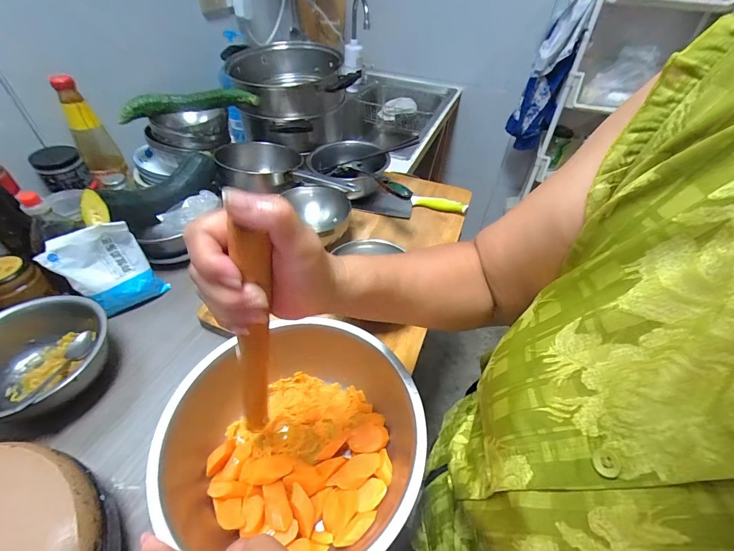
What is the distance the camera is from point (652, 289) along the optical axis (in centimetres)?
17.2

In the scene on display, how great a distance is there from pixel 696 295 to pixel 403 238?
0.554m

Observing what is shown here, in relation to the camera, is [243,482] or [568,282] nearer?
[568,282]

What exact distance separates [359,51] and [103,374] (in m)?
1.293

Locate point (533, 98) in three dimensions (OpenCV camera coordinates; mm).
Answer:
(550, -583, 1132)

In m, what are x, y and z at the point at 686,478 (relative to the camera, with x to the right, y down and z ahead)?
(0.134, 0.085, 0.143)

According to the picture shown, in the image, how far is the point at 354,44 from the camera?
1225 mm

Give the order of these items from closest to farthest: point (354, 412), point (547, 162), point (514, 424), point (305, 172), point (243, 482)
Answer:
point (514, 424)
point (243, 482)
point (354, 412)
point (305, 172)
point (547, 162)

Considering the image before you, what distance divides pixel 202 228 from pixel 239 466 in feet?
1.060

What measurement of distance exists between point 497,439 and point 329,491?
25.3cm

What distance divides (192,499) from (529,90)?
1341 mm

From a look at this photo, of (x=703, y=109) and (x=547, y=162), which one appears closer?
(x=703, y=109)

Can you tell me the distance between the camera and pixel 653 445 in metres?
0.157

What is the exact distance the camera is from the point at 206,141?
71.0 centimetres

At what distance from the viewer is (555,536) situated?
0.168 metres

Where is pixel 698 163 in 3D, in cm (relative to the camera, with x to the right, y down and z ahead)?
(16.6, -5.6, 17.1)

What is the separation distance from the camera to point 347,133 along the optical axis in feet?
4.839

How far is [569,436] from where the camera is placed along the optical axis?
0.188m

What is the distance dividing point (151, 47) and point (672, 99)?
1056mm

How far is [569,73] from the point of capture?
1046 mm

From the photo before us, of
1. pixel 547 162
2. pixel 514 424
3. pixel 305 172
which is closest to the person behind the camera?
pixel 514 424

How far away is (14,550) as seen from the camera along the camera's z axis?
0.286 metres
